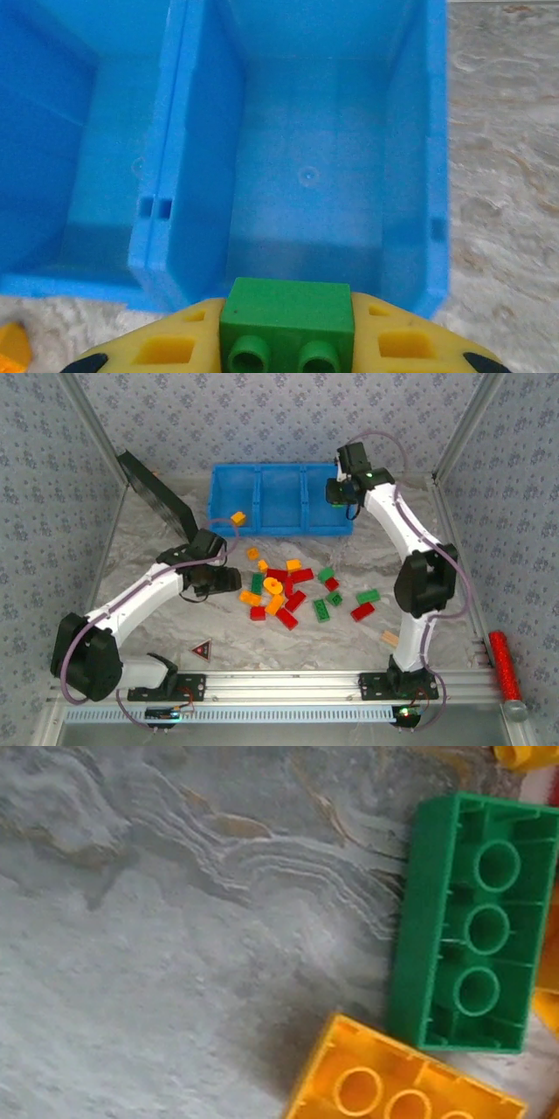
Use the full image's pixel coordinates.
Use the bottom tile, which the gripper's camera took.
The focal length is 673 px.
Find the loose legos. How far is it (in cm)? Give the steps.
Pixel: (477, 930)
Endpoints: (451, 1049), (492, 798)
Span in the image = sqrt((492 - 451)^2 + (1049 - 798)^2) = 254 px
True span ≈ 6.3 cm
Depth = focal length * true span / span in the image = 673 * 6.3 / 254 = 16.7 cm
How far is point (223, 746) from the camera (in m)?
0.169
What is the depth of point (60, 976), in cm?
17.0
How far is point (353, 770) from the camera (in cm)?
17.8
